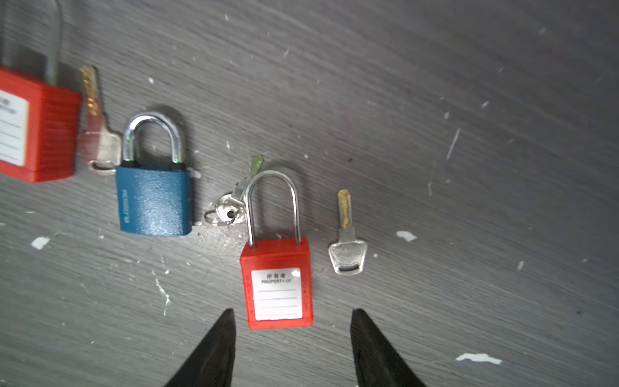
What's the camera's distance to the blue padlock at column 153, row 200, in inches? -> Roughly 4.5 in.
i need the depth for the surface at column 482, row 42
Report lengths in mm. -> The camera is 115 mm from the surface at column 482, row 42.
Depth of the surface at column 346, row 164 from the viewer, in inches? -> It's 5.0 in away.
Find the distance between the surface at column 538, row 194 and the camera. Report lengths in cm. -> It's about 13.3 cm away.
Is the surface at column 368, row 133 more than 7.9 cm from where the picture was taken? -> Yes
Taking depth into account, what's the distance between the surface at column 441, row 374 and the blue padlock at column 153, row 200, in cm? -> I'd say 22.7 cm.
